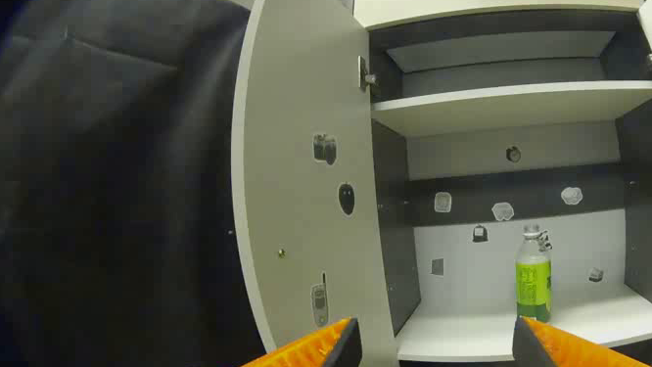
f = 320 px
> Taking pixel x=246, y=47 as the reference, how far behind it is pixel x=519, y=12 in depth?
about 11.5 cm
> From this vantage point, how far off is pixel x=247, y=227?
about 21.8 cm
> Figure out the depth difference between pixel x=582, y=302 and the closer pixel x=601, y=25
about 9.9 cm
